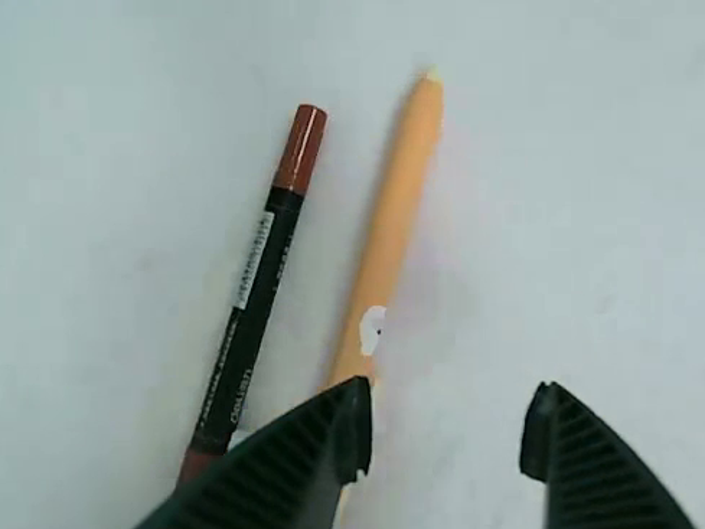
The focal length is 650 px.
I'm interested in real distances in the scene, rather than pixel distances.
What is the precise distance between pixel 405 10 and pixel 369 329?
3.91 inches

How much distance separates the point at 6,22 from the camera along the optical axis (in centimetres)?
24.1

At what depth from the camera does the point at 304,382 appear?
0.192 metres

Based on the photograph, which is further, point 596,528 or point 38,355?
point 38,355

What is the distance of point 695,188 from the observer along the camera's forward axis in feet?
0.571

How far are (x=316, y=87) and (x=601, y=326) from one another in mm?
113

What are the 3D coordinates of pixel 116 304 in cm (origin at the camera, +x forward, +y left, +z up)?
(21.2, 7.4, -1.3)

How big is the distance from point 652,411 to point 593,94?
91mm

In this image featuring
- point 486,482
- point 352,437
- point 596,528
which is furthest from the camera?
point 486,482

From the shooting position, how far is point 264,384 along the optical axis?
0.194 meters

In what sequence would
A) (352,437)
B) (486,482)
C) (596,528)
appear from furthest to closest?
(486,482) > (352,437) > (596,528)

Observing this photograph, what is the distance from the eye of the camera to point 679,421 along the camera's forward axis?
6.48 inches

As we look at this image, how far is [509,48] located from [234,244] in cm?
10.2

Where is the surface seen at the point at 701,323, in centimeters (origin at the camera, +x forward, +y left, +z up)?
(16.7, -9.3, -1.6)

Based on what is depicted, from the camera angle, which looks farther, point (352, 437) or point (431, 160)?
point (431, 160)

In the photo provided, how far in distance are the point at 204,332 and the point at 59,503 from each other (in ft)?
0.227

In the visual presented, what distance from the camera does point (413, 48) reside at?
20.2 cm

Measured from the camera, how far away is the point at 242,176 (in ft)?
0.684

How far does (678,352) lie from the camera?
16.8cm

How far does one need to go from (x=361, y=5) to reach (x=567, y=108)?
73mm

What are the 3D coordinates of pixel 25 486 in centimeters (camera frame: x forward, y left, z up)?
(20.9, 10.2, -7.0)

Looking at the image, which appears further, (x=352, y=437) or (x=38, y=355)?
(x=38, y=355)

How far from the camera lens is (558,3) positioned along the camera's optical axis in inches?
7.58
